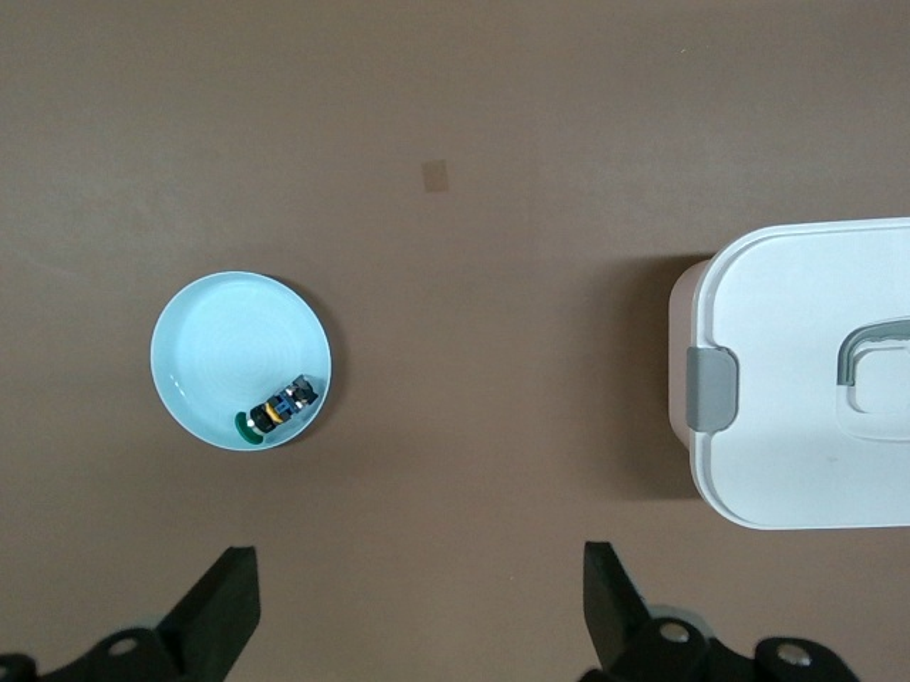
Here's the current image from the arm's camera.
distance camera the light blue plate That's 0.569m.
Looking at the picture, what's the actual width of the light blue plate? Close to 0.183m.
